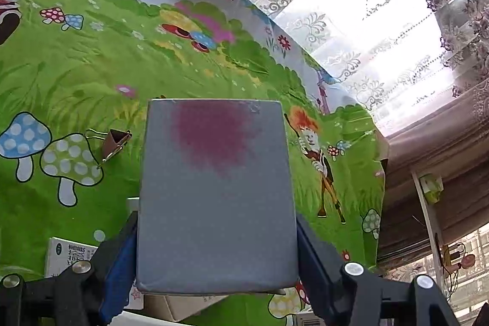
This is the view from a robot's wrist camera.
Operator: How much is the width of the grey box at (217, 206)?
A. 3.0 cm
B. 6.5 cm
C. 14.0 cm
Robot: B. 6.5 cm
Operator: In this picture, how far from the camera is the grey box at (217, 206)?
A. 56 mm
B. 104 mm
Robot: B. 104 mm
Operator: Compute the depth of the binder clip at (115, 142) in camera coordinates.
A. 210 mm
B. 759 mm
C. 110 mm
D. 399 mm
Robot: A. 210 mm
